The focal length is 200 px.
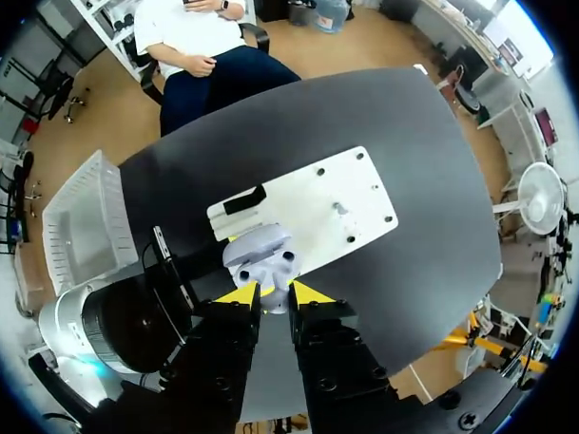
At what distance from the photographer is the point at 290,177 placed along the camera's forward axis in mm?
325

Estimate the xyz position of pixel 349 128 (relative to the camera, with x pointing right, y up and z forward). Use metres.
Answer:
(0.115, 0.167, 0.344)

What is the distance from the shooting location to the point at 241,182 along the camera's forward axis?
12.91 inches

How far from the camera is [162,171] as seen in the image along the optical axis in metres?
0.325

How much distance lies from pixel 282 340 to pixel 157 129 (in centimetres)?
149.7

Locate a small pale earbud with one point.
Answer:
(266,294)

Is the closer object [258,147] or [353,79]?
[258,147]

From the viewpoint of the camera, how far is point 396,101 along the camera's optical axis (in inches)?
14.09

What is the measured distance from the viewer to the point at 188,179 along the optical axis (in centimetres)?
32.5

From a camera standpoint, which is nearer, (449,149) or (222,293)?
(222,293)

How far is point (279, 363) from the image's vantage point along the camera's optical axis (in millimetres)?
302

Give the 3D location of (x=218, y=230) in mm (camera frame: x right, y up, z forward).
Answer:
(-115, -22, 312)

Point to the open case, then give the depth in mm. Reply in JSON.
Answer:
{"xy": [261, 259], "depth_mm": 136}

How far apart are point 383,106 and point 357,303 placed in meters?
0.399

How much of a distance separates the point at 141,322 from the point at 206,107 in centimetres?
75.6

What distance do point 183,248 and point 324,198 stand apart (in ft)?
0.845

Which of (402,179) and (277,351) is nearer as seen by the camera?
(277,351)

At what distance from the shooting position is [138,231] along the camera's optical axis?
31.2 cm

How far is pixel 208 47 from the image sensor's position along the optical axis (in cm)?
54.8
